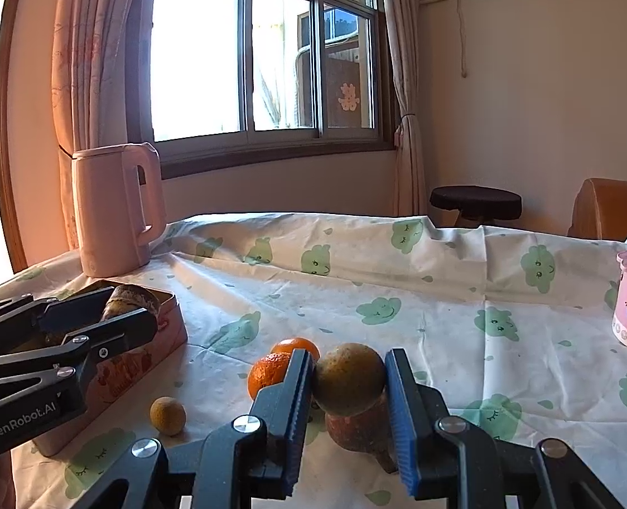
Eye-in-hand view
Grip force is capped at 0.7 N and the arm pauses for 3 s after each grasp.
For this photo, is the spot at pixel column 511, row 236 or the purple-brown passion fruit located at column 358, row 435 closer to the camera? The purple-brown passion fruit located at column 358, row 435.
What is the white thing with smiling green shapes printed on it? A tablecloth
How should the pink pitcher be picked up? By its handle, keeping it upright
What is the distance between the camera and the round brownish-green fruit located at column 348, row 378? 0.106 m.
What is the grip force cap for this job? The grip force is capped at 0.7 N.
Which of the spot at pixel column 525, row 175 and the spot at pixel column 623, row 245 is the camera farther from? The spot at pixel column 525, row 175.
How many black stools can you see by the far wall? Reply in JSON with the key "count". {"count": 1}
